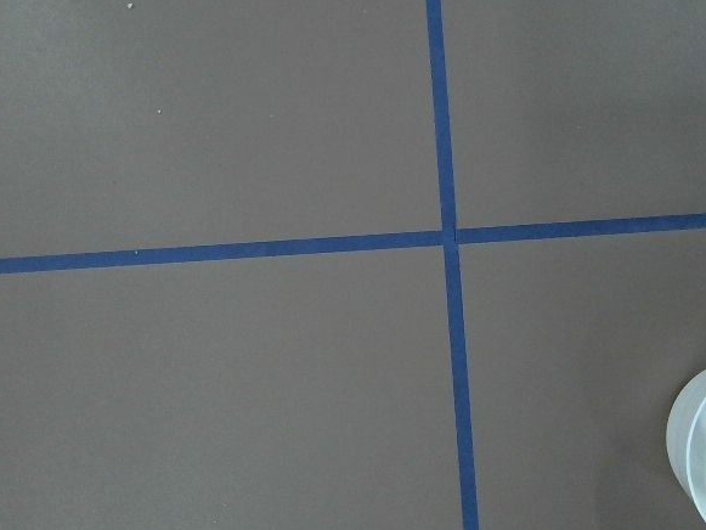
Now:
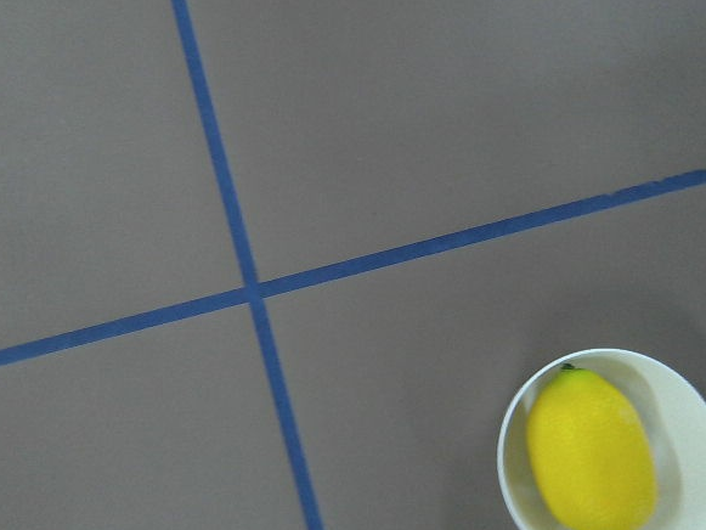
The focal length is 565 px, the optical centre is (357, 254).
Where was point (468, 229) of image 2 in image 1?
[667, 215]
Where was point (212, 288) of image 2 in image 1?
[409, 225]
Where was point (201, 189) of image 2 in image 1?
[414, 126]
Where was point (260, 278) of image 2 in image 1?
[458, 225]
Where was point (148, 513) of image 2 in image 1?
[315, 424]
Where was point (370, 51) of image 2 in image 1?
[605, 21]
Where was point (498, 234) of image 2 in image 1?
[695, 226]
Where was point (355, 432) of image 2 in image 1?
[523, 386]
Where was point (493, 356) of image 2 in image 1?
[667, 341]
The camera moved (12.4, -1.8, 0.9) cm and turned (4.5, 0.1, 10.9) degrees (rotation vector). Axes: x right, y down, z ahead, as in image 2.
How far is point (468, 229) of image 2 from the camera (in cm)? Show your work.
In image 1: (667, 215)
Lens distortion: small
Without the rotation = (667, 215) rotated by (-4.5, -0.1, -10.9) degrees = (655, 202)
Shift in x = 655 − 468 = 187 px
Pixels from centre = 655 − 357 = 298 px
Depth = (focal length × move right − pixels from centre × move ahead) ÷ shift = (565 × 12.4 − 298 × 0.9) ÷ 187 = (7006 − 268.2) ÷ 187 = 6737.8 ÷ 187 = 36.0 cm
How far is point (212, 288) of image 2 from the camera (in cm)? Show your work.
In image 1: (409, 225)
Lens distortion: small
Without the rotation = (409, 225) rotated by (-4.5, -0.1, -10.9) degrees = (406, 260)
Shift in x = 406 − 212 = 194 px
Pixels from centre = 406 − 357 = 49 px
Depth = (focal length × move right − pixels from centre × move ahead) ÷ shift = (565 × 12.4 − 49 × 0.9) ÷ 194 = (7006 − 44.1) ÷ 194 = 6961.9 ÷ 194 = 35.9 cm
